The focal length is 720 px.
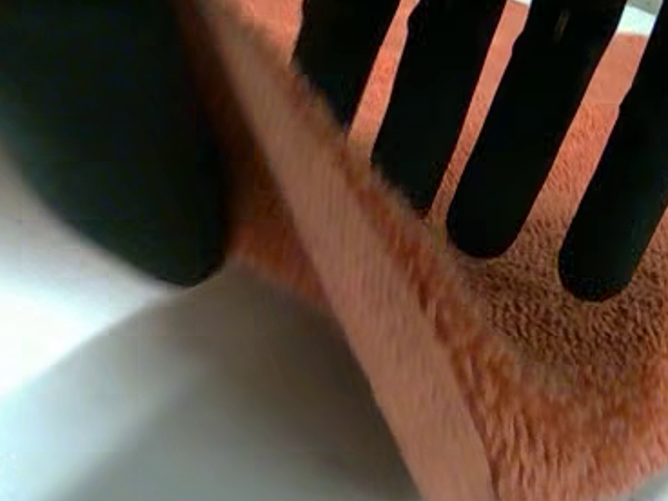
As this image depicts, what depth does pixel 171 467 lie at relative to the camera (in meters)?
0.112

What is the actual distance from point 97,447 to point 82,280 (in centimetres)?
3.9

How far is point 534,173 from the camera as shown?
0.448 feet

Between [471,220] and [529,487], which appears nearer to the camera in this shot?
[529,487]

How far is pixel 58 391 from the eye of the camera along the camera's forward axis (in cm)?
11.8

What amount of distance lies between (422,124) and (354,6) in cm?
2.5

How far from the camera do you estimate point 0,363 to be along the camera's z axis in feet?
0.390

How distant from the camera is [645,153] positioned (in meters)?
0.123

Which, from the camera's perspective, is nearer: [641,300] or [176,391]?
[176,391]

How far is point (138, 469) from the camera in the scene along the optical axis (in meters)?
0.110

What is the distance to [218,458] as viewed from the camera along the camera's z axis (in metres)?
0.115

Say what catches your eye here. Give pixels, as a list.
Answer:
- towel [609,325]

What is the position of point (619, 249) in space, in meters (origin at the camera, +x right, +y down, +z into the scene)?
(0.051, 0.000, 0.127)

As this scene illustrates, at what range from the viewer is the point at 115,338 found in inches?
5.13

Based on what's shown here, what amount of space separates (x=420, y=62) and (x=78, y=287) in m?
0.077

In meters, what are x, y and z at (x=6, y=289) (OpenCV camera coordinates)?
(-0.060, 0.007, 0.132)
